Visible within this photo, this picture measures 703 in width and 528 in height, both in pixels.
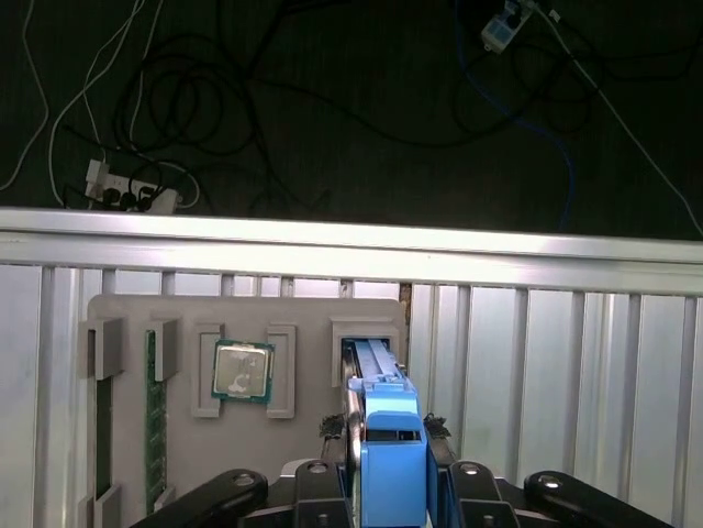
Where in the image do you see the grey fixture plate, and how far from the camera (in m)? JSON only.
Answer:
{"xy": [308, 319], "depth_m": 0.282}

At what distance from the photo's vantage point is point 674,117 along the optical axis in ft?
3.698

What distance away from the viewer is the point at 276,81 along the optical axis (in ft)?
3.560

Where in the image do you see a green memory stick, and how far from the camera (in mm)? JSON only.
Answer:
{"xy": [155, 419], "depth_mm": 264}

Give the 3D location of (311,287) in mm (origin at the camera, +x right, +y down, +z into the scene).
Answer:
(-26, 12, 289)

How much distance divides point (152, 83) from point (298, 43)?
38.2 cm

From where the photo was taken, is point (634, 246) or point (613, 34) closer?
point (634, 246)

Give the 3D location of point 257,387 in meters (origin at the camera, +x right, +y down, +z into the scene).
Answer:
(-0.058, 0.074, 0.270)

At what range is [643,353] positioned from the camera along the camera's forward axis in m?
0.297

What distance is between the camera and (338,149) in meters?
1.097

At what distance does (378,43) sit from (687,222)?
93.8cm

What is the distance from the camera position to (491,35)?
42.57 inches

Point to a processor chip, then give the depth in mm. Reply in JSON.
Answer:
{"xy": [243, 371], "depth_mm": 269}

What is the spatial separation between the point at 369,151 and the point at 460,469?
3.446ft

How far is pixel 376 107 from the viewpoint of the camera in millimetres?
1096

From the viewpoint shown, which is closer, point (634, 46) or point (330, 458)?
point (330, 458)

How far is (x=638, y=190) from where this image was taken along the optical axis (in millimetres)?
1135

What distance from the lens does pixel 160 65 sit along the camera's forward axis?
1.085 metres

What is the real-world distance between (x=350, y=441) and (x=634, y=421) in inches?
10.12

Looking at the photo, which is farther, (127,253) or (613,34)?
(613,34)

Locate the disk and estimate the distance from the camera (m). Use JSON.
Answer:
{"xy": [391, 446], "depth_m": 0.132}
